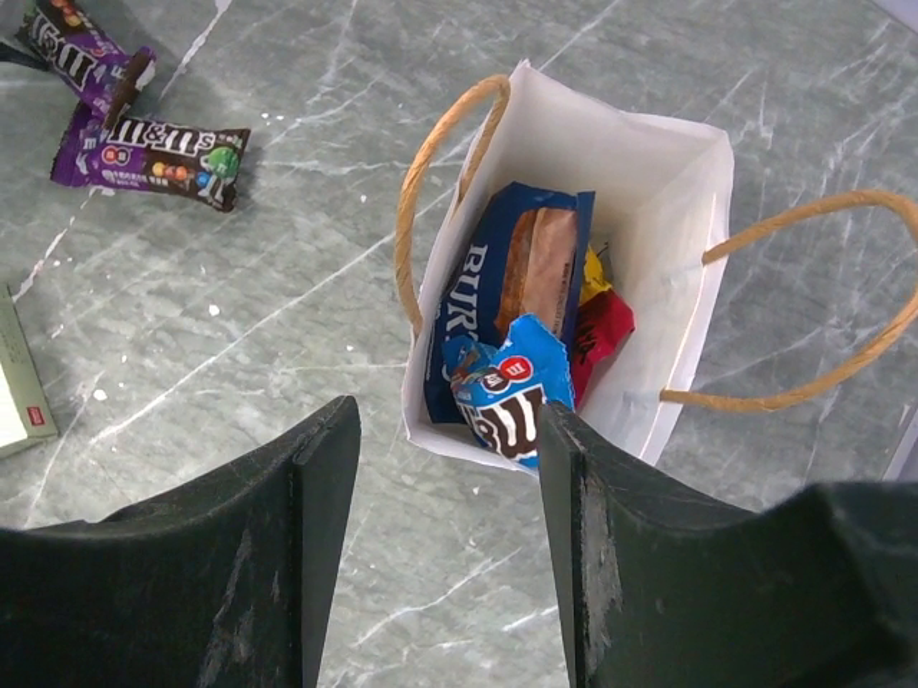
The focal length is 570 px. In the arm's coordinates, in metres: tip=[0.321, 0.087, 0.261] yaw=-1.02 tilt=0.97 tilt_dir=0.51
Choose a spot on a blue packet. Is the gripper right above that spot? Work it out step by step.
Blue packet: at (502, 386)
Where the gripper would land: (444, 394)
Error right in the image ≈ 0.021 m
Error up in the image ≈ 0.004 m
Image right, in the arm's axes = (cos(yaw), sin(yaw)) = (cos(-1.02), sin(-1.02)) = (0.523, -0.852)
Image up, in the arm's axes = (-sin(yaw), cos(yaw)) = (0.852, 0.523)
Move = error right × image right + error up × image up = 0.021 × (0.523, -0.852) + 0.004 × (0.852, 0.523) = (0.014, -0.016) m
Goal = tip + move = (0.321, 0.087) + (0.014, -0.016) = (0.335, 0.071) m
Distance to move = √(0.014² + (-0.016)²) = 0.021 m
Lined up (within 0.02 m)? 0.021 ≥ 0.02, so no
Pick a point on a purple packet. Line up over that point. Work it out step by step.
Purple packet: at (145, 154)
Where the gripper would land: (444, 394)
Error right in the image ≈ -0.199 m
Error up in the image ≈ 0.155 m
Image right, in the arm's axes = (cos(yaw), sin(yaw)) = (cos(-1.02), sin(-1.02)) = (0.523, -0.852)
Image up, in the arm's axes = (-sin(yaw), cos(yaw)) = (0.852, 0.523)
Move = error right × image right + error up × image up = -0.199 × (0.523, -0.852) + 0.155 × (0.852, 0.523) = (0.028, 0.251) m
Goal = tip + move = (0.321, 0.087) + (0.028, 0.251) = (0.349, 0.338) m
Distance to move = √(0.028² + 0.251²) = 0.253 m
Lined up before the move (within 0.02 m)? 0.253 ≥ 0.02, so no
